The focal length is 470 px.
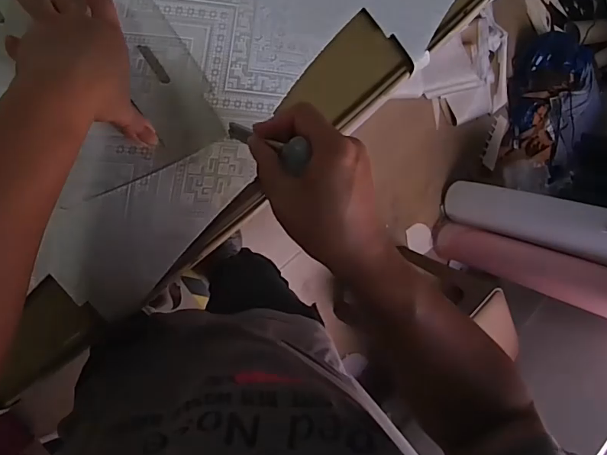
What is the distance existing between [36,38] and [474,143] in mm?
1697

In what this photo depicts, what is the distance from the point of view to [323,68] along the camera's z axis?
17.71 inches

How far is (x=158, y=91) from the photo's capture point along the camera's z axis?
38.6 cm

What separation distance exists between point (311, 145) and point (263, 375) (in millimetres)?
181

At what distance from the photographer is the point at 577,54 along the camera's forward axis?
169.7 cm

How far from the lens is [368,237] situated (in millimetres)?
335

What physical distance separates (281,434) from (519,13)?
215.1 centimetres

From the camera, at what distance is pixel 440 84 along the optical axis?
5.146 ft

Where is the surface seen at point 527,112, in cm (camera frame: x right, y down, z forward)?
(97.2, -44.2, 178.1)

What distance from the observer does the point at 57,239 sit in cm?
36.6

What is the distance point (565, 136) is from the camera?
174.5cm

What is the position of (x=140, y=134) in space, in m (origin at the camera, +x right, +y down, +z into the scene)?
(-0.136, -0.079, 0.372)

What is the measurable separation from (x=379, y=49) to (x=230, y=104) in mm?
183

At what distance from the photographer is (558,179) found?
5.964ft

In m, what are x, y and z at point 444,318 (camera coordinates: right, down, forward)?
(0.111, 0.069, 0.345)

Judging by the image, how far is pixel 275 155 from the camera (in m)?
0.344
